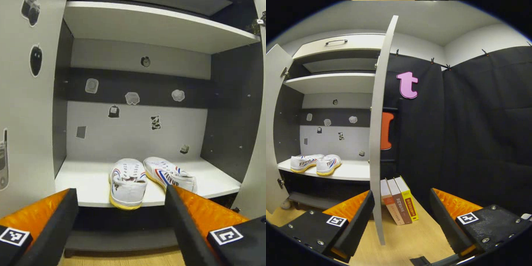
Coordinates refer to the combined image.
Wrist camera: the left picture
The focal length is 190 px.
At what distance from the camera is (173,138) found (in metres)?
0.666

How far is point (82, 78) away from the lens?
21.79 inches

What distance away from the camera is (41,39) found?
18.9cm

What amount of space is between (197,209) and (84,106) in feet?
1.729

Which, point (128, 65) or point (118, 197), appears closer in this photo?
point (118, 197)

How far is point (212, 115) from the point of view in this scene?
62.9 centimetres

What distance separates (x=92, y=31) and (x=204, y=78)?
44.1 centimetres

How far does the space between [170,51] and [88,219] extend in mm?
696

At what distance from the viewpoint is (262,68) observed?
364 millimetres

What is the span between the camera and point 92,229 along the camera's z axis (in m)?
0.480

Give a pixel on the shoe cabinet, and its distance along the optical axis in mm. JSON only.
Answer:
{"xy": [155, 24], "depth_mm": 379}

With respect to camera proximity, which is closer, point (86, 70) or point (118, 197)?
point (118, 197)

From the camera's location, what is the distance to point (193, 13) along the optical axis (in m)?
0.532

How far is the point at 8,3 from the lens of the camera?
0.089m

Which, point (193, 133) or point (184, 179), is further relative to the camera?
point (193, 133)

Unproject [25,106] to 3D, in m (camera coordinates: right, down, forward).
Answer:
(-0.120, -0.031, 0.182)

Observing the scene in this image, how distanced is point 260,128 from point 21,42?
1.643 feet

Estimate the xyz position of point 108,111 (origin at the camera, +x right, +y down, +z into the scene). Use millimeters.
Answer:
(-80, -77, 596)
